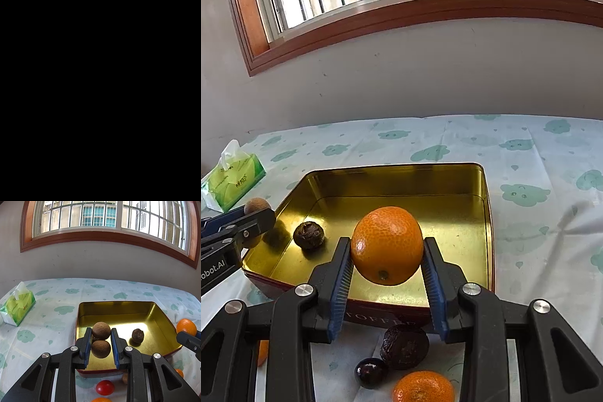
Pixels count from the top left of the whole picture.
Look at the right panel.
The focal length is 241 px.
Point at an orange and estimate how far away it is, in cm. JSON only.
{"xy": [386, 244], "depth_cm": 10.4}
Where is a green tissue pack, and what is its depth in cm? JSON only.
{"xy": [233, 183], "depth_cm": 40.1}
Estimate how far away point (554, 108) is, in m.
0.49
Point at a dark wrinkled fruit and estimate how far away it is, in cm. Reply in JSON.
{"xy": [308, 235], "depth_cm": 26.5}
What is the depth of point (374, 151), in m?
0.45
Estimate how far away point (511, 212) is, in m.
0.25
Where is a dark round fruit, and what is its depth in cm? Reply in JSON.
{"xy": [371, 372], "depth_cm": 13.3}
